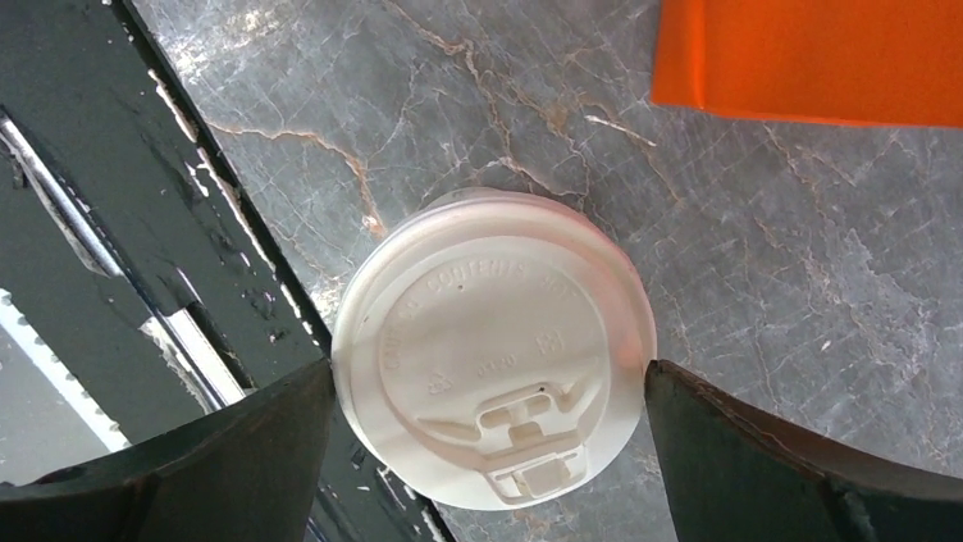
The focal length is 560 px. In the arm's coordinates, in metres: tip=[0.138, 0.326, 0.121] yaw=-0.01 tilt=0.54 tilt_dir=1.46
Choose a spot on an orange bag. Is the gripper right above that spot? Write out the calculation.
Orange bag: pixel (929, 63)
Spot straight below the gripper: (488, 371)
Offset right in the picture ≈ 0.069 m
Offset up in the picture ≈ 0.074 m
Picture right, in the arm's axes = (cos(yaw), sin(yaw)) = (cos(-0.01), sin(-0.01)) = (1.000, -0.010)
Picture up, in the arm's axes = (-sin(yaw), cos(yaw)) = (0.010, 1.000)
Move = offset right · picture right + offset up · picture up = 0.069 · (1.000, -0.010) + 0.074 · (0.010, 1.000) = (0.070, 0.073) m
New position = tip + move = (0.138, 0.326) + (0.070, 0.073) = (0.208, 0.399) m
Distance to move = √(0.070² + 0.073²) = 0.101 m
Lined up (within 0.02 m)? 0.101 ≥ 0.02, so no
